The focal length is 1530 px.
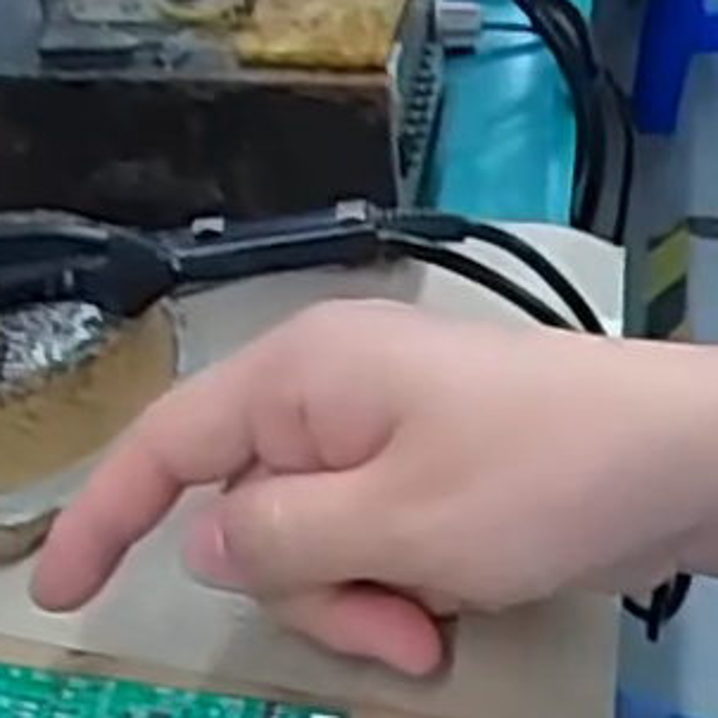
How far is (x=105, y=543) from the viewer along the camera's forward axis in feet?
1.162

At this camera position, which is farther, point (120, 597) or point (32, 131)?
point (32, 131)

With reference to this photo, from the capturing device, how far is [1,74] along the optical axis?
45.1cm

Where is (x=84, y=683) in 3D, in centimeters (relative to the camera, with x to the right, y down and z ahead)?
(-6.4, 7.6, 35.6)

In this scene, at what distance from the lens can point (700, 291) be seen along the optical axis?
1669 mm

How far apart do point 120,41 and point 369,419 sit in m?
0.177

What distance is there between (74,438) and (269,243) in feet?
0.236

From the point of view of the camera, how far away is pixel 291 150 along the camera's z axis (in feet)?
1.483

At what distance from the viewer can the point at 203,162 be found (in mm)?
461

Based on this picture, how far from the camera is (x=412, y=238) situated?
398 millimetres

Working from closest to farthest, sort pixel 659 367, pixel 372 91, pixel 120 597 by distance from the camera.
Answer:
pixel 659 367
pixel 120 597
pixel 372 91

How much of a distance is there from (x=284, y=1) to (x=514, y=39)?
141 mm

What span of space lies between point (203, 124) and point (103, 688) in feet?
0.572

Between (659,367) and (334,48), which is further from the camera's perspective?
(334,48)

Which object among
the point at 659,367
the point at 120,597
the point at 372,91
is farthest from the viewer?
the point at 372,91

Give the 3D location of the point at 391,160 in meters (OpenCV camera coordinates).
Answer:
(0.009, -0.058, 0.452)

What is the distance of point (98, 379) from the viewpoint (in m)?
0.397

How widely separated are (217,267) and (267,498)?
0.086m

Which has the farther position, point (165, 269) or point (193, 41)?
point (193, 41)

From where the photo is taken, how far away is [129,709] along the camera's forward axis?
350mm

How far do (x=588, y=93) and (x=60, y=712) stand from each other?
0.301 meters

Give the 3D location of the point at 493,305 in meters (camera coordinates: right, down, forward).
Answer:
(0.035, -0.014, 0.402)

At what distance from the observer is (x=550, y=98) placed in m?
0.552
